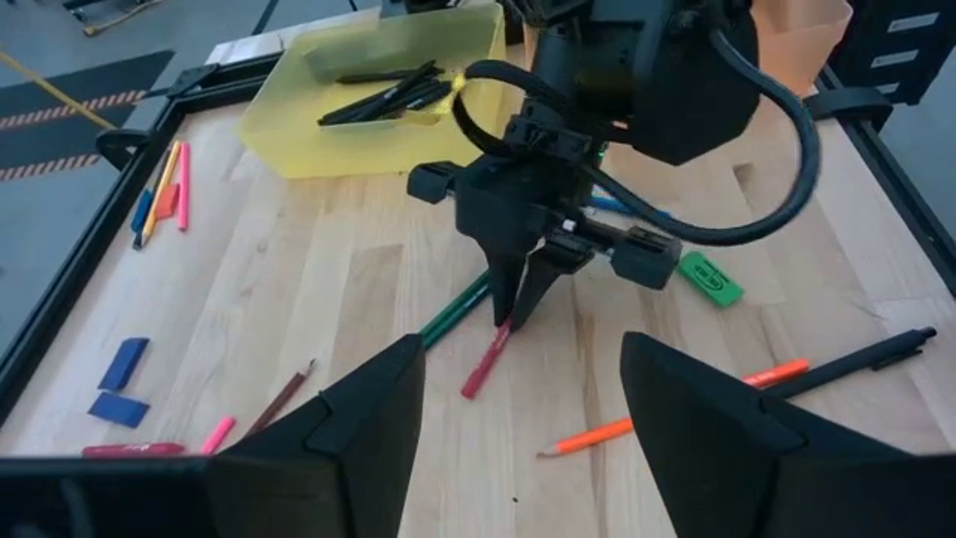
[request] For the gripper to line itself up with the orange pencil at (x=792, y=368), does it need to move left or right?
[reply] right
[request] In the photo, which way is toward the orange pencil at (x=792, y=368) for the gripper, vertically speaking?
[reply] down
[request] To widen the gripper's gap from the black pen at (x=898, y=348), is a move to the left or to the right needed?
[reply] left
